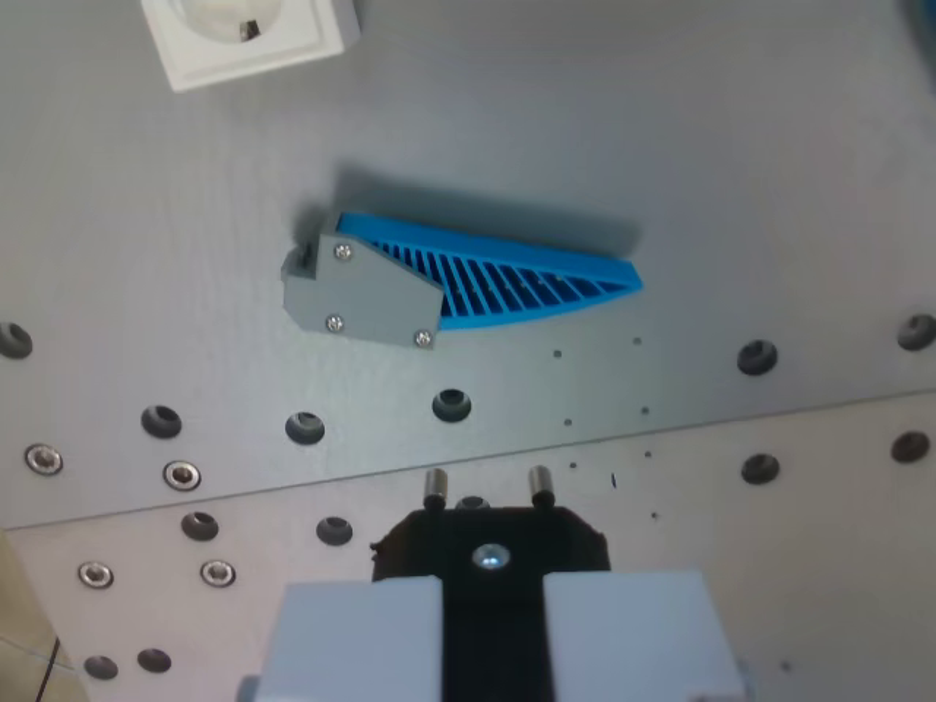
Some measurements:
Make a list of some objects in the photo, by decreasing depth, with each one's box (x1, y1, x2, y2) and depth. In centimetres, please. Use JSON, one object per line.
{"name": "blue ribbed plastic finger", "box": [336, 214, 642, 329], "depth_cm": 35.8}
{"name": "white power socket", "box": [142, 0, 360, 92], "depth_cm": 29.4}

